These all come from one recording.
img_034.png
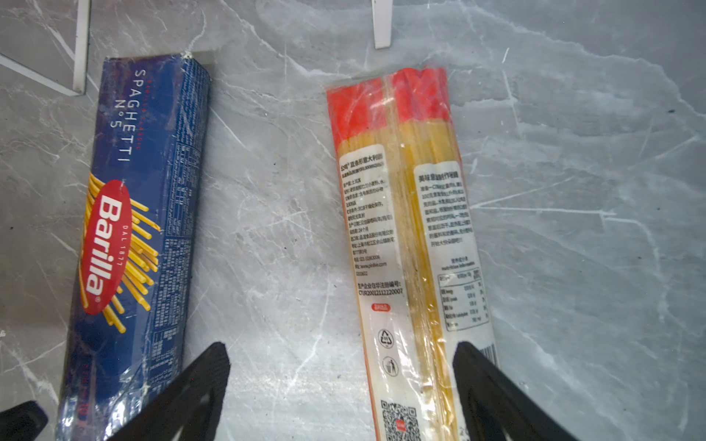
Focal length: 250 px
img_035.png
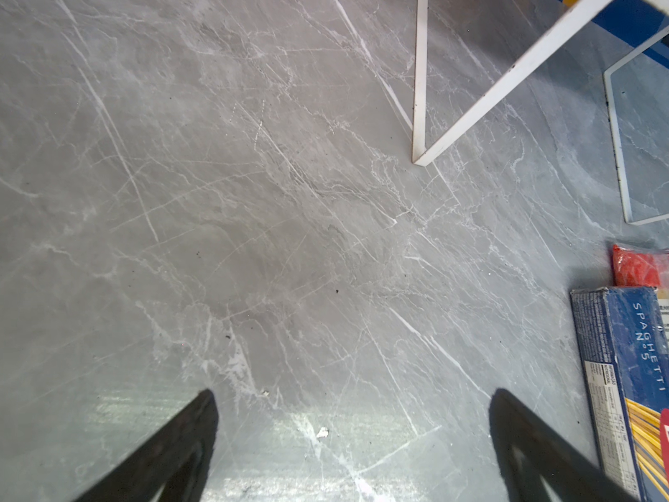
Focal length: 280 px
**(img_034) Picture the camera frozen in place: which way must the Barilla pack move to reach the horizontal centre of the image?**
right

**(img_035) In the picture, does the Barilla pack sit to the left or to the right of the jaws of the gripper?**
right

